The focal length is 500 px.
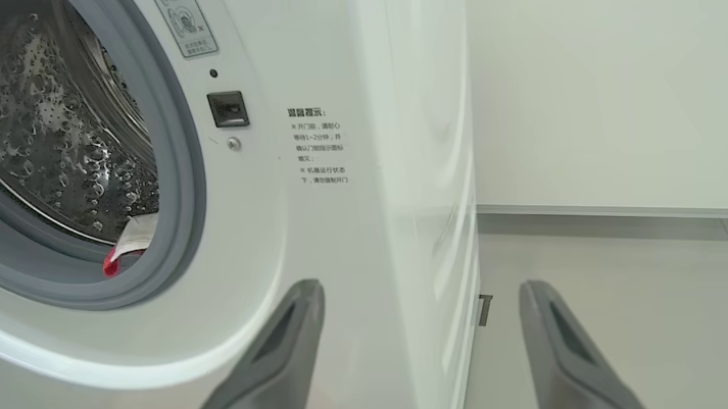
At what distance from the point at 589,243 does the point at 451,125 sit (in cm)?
55.4

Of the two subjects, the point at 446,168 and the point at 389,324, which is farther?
the point at 446,168

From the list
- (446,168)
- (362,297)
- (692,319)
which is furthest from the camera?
(692,319)

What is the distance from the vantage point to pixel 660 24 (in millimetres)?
761

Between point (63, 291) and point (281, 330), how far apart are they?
0.43m

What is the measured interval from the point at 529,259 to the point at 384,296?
0.68 metres

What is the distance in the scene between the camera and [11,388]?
0.51 meters

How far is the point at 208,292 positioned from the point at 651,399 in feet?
1.90

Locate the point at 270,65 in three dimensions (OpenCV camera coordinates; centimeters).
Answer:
(-5.1, -7.4, 28.7)

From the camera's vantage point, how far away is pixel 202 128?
13.18 inches

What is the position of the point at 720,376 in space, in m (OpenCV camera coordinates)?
(0.489, 0.232, 0.619)

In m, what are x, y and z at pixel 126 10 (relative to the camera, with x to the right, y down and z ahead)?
(-0.140, -0.112, 0.320)

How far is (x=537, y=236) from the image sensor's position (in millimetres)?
1014

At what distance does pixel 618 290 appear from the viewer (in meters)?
0.82

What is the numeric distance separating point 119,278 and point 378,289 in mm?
225

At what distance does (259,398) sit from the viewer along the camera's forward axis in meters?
0.08

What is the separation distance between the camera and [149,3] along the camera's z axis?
312mm

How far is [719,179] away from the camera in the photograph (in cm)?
82.5

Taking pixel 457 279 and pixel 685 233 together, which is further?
pixel 685 233

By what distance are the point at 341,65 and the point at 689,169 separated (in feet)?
2.61

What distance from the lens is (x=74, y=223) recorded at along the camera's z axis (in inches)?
20.96

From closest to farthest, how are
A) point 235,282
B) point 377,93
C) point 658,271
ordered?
point 377,93 < point 235,282 < point 658,271

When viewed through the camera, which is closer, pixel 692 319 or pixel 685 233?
pixel 692 319
